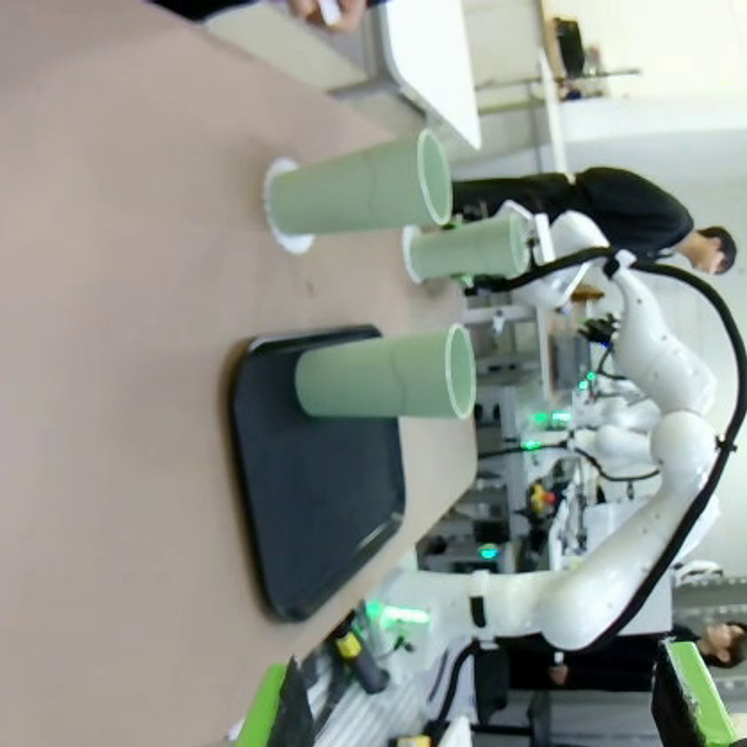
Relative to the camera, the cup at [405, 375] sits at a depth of 57 cm.
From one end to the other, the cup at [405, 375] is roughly 17 cm.
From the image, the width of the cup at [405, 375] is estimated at 7 cm.
